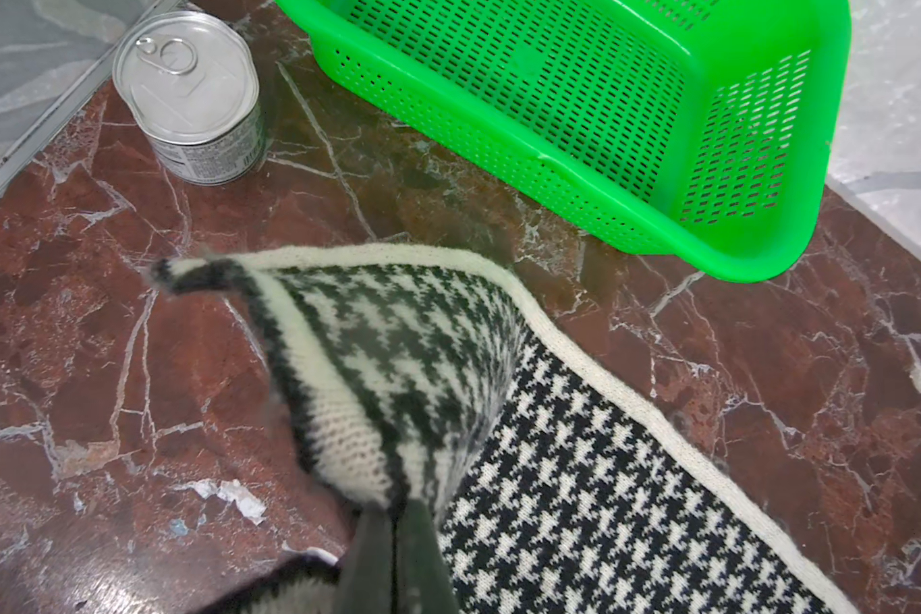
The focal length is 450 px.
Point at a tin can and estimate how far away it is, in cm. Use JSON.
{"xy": [185, 76], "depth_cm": 25.4}
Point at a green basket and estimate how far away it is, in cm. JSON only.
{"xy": [598, 20], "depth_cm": 39.3}
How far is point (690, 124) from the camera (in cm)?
39.0
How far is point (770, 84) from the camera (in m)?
0.343
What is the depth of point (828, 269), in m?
0.405
